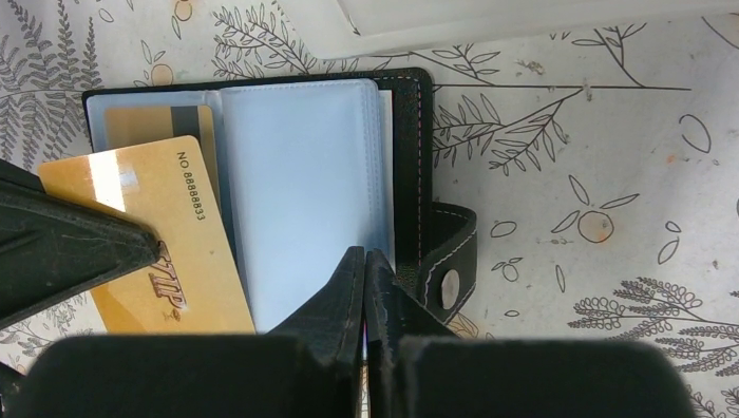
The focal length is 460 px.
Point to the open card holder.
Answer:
(413, 156)

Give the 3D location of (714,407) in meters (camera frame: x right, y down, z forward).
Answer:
(0.095, 0.055, 0.125)

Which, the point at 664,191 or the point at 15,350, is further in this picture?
the point at 15,350

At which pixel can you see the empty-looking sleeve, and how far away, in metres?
(302, 188), 0.158 metres

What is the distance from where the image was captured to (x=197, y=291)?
0.563 feet

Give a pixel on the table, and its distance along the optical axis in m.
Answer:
(603, 156), 0.124 m

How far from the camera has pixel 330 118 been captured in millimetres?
147

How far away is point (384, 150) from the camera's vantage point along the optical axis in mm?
143

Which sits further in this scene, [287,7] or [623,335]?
[623,335]

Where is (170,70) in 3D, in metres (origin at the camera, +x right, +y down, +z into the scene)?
(-0.082, -0.057, 0.186)

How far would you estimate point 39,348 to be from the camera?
10.93 inches

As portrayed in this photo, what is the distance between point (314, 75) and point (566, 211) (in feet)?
0.30

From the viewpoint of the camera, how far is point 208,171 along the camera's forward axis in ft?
0.56

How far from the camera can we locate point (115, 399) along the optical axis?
31 mm

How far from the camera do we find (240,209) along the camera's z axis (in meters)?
0.17

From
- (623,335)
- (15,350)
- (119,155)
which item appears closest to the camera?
(623,335)

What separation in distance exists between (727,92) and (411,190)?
3.32 inches

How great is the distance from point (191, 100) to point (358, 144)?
0.07 m

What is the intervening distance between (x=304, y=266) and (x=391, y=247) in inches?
1.42

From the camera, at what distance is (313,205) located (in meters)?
0.16
